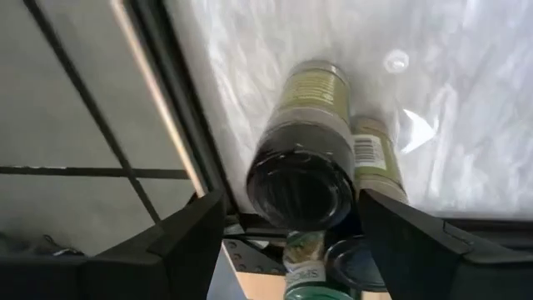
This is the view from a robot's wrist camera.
Euclidean distance, fingertips → the black-lidded jar at pixel 301,180? Tell me briefly.
=> Looks like 1.3 cm.
